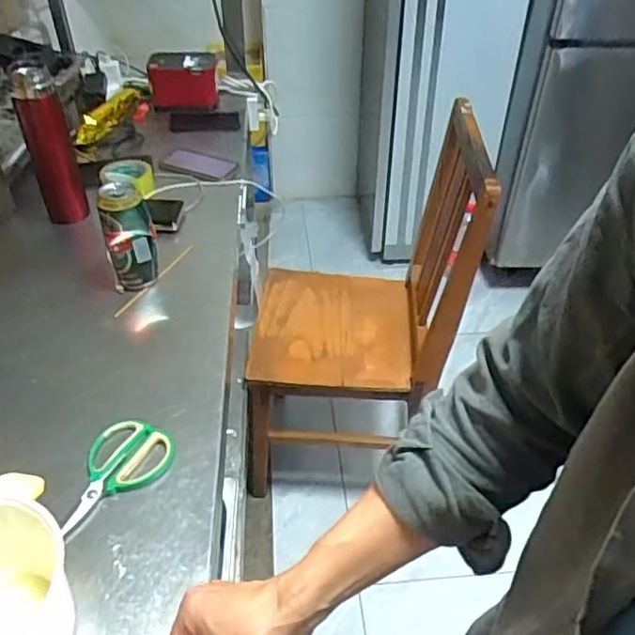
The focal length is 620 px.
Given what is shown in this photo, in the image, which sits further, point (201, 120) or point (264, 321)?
point (201, 120)

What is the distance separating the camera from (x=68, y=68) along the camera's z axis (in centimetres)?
146.0

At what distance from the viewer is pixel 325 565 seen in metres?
0.447

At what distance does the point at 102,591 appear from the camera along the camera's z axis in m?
0.644

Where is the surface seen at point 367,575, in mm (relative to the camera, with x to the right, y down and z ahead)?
(37, 189, 457)

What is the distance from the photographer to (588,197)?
2.162m

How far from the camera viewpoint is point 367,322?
1.430 meters

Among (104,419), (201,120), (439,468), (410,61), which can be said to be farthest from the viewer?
(410,61)

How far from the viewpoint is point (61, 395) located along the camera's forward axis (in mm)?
868

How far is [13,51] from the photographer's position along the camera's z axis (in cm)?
144.6

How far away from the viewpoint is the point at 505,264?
2.181 meters

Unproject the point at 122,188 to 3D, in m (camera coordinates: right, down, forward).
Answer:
(-0.291, -0.193, 0.927)

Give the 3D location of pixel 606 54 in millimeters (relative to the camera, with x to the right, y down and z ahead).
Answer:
(850, -775, 1830)

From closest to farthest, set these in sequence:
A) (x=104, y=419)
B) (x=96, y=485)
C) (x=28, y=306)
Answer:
(x=96, y=485) < (x=104, y=419) < (x=28, y=306)

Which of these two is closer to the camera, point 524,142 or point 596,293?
point 596,293

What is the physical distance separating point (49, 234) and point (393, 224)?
1.378 meters

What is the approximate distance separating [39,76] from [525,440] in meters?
0.971

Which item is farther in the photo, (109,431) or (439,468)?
(109,431)

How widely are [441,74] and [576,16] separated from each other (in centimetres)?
42.4

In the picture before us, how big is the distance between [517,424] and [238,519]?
0.787 m

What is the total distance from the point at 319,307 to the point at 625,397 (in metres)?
1.186

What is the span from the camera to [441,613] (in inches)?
48.13

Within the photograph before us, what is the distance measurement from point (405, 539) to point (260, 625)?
120 millimetres
